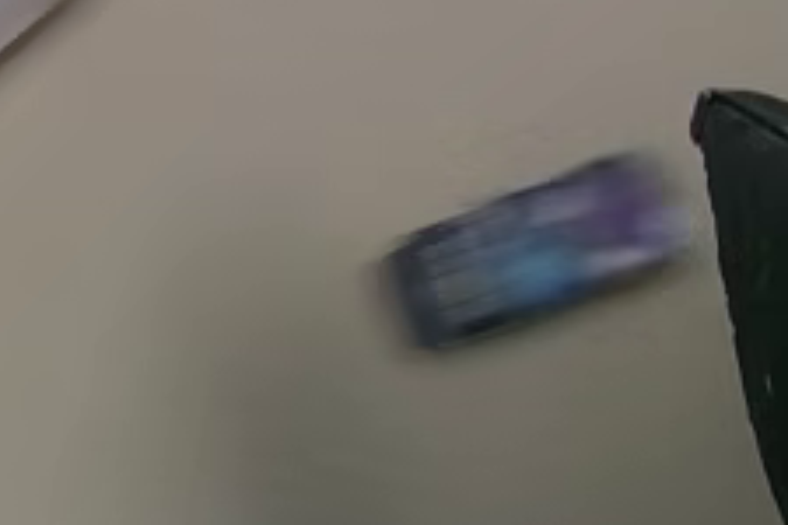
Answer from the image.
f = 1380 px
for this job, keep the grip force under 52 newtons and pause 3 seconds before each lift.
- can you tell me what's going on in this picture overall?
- a small, roughly rectangular item with dark, blue and purple patches is on a plain greyish-beige surface. a dark, pointed shape that's probably part of the gripper comes in from the right edge, and a bit of something pale shows in the top left corner.
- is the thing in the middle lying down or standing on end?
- it looks like it's lying down on the surface.
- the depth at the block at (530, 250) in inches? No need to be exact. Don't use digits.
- Seven inches.
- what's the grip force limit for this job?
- the grip force has to stay under 52 newtons.
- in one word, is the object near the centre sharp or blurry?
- blurry
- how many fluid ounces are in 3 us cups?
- there are 24 us fluid ounces in 3 us cups.
